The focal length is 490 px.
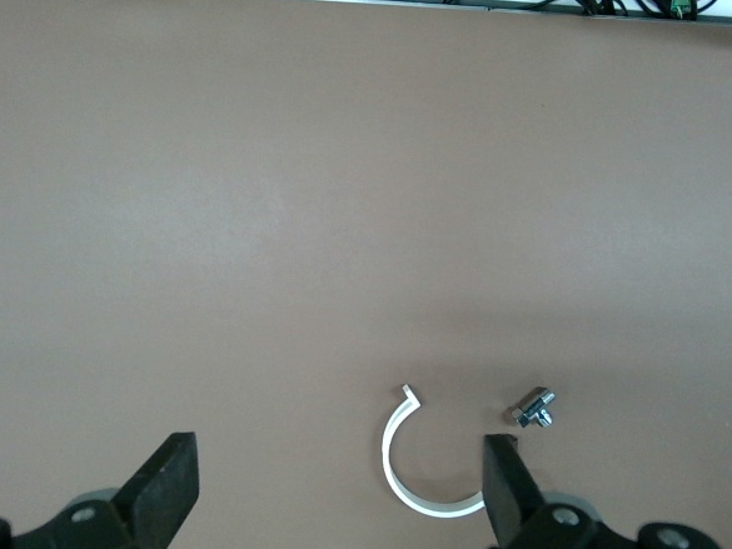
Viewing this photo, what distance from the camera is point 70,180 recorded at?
2.031 ft

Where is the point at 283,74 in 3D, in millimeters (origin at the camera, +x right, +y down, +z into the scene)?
(-105, -255, 618)

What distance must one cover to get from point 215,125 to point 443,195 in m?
0.304

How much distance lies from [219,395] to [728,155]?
2.406 feet

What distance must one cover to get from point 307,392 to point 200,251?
226 millimetres

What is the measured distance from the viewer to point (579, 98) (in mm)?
621

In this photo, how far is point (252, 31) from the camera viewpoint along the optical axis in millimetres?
617

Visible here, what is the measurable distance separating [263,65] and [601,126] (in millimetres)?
441

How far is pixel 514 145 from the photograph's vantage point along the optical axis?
0.622m

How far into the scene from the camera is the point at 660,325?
629 mm

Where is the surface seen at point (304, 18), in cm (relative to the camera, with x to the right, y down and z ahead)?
(-7.8, -32.6, 61.7)

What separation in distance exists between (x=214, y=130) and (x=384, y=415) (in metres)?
0.427

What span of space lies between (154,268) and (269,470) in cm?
30.2

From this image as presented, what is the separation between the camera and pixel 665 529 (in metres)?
0.098

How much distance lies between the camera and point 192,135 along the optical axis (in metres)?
0.619

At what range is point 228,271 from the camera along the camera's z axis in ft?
2.046

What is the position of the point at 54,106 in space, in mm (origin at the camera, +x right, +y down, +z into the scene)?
(-396, -213, 616)

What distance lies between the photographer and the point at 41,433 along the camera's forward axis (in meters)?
0.627
